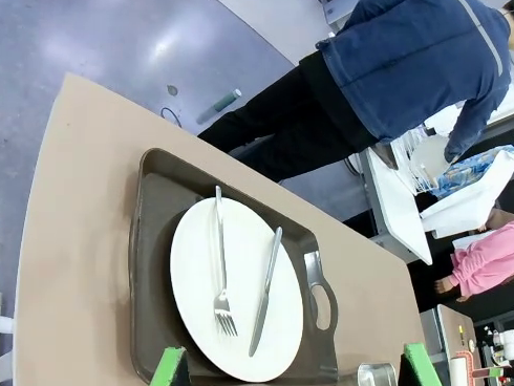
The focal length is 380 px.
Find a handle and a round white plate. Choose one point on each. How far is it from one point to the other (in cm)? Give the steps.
Handle: pixel (277, 233), depth: about 60.2 cm
Round white plate: pixel (250, 236), depth: about 56.1 cm
Gap in the image plane: about 3.9 cm
Depth gap = 60.2 - 56.1 = 4.1 cm
Distance = sqrt(gap in the image plane^2 + depth gap^2) = sqrt(3.9^2 + 4.1^2) = 5.7 cm
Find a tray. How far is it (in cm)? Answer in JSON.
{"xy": [170, 186], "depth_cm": 47.4}
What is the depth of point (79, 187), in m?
0.362
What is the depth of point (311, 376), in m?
0.587
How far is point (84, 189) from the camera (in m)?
0.367
